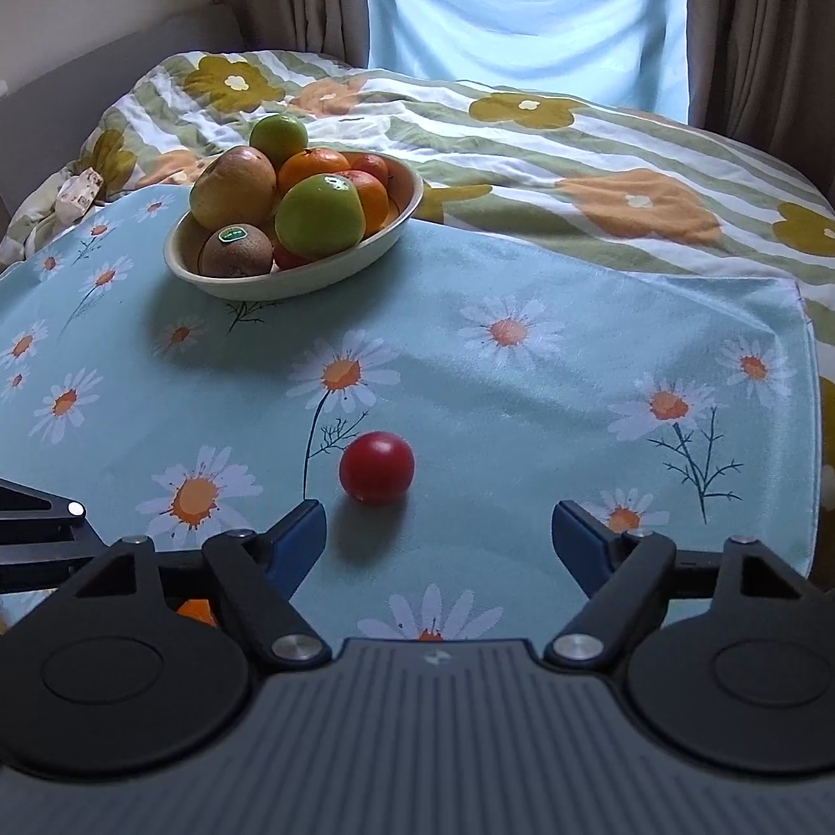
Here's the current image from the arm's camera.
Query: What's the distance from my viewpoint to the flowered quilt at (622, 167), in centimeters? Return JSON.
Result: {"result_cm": 79.2}
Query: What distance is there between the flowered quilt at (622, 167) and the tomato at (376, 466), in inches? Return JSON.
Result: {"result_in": 33.3}
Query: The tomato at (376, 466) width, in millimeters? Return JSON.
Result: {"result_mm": 32}
